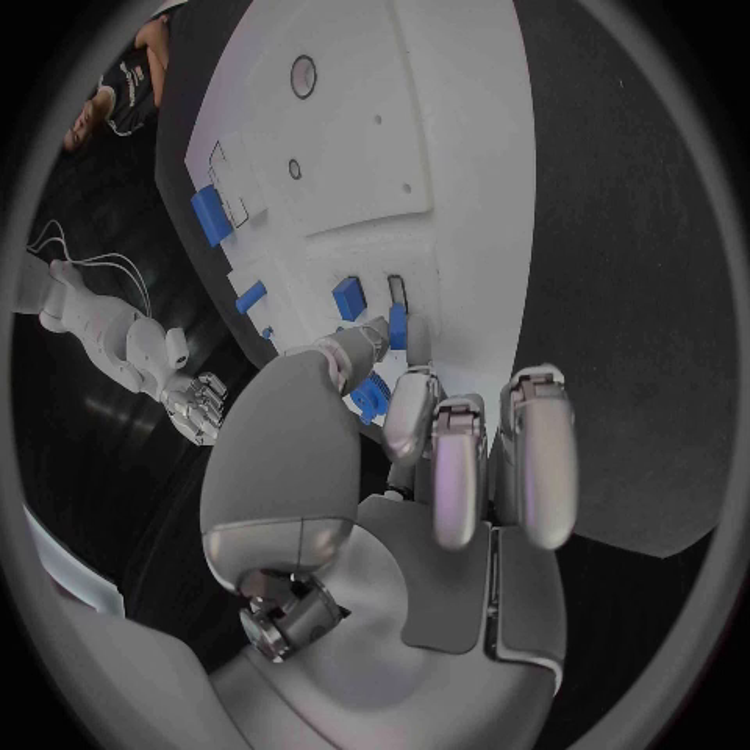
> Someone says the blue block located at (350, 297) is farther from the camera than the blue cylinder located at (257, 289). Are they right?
No.
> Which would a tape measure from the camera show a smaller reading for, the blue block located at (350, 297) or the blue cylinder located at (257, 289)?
The blue block.
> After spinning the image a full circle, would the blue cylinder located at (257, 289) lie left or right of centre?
Left.
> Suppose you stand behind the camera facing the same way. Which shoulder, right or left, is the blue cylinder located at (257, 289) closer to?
Left.
